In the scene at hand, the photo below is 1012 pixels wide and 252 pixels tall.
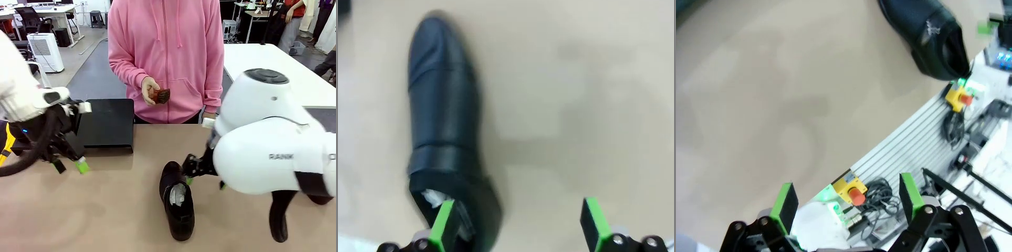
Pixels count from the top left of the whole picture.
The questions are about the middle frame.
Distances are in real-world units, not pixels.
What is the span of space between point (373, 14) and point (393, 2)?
3.8cm

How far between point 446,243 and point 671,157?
10.39 inches

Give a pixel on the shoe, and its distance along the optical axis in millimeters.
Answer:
[443,140], 202 millimeters

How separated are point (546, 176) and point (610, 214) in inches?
3.99

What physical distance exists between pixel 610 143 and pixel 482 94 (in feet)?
0.507

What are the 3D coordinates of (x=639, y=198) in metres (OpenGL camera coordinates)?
(0.169, -0.090, -0.249)

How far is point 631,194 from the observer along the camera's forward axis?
250mm

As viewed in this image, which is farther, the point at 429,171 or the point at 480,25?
the point at 480,25

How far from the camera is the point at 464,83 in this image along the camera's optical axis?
22.1 centimetres

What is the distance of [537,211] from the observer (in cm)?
28.0

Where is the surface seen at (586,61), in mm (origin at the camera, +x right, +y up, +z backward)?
(83, 69, -228)

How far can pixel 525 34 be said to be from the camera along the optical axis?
0.235 m

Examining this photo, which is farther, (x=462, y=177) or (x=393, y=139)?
(x=393, y=139)

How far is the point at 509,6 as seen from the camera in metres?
0.230

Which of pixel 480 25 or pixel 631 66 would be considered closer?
pixel 631 66

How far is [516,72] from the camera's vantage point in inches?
9.70

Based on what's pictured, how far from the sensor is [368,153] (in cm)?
31.7

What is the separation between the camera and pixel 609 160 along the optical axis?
24.7cm
